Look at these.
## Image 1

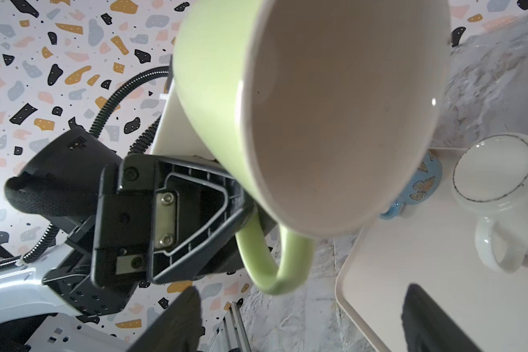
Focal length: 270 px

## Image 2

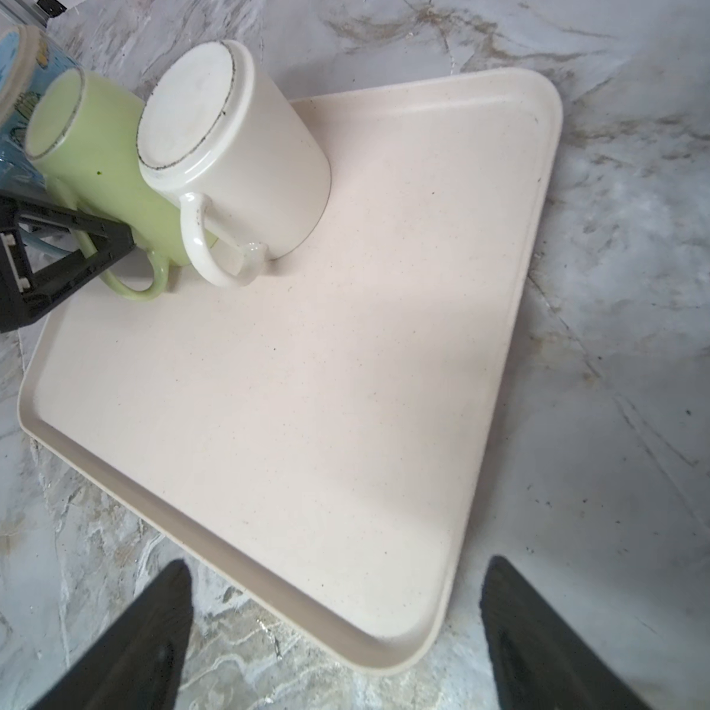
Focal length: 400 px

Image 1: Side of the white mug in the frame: right.
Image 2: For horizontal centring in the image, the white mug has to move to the right.
